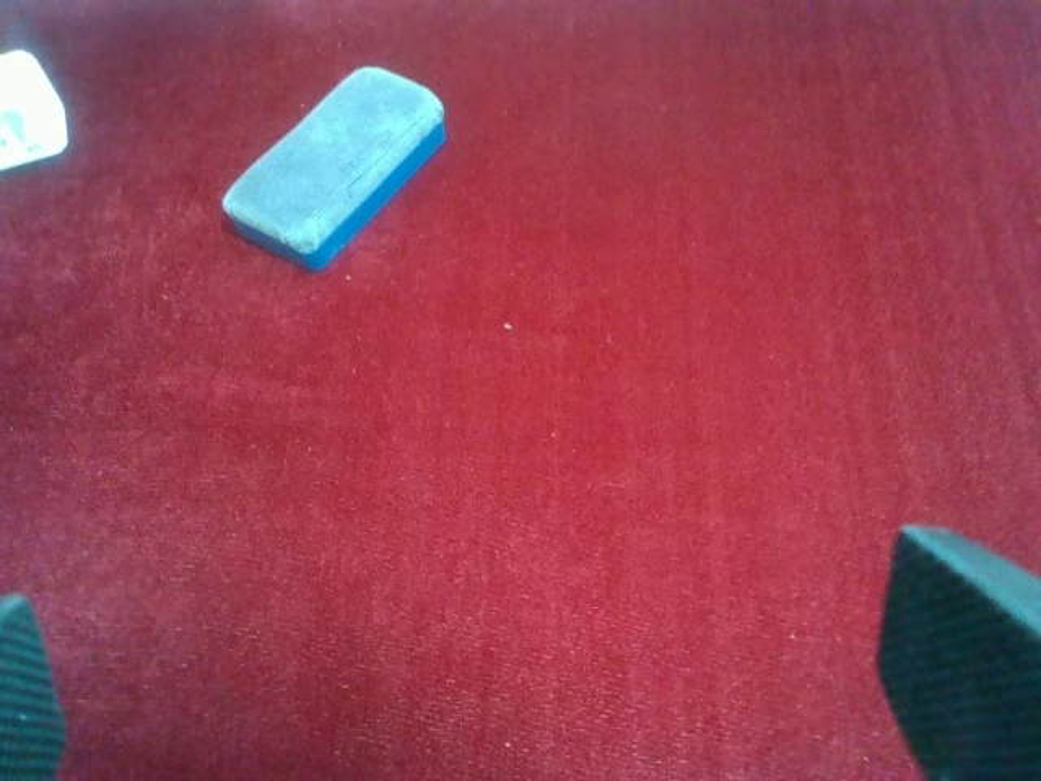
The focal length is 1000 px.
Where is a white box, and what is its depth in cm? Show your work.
Position in the image: (25, 106)
Endpoints: (34, 56), (34, 161)
Apparent size = 161 - 56 = 105 px
Real size: about 5.3 cm
Depth = focal length * real size / apparent size = 1000 * 5.3 / 105 = 50.5 cm
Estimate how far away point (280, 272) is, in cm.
47.8
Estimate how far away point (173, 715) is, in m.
0.363
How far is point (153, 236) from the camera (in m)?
0.495
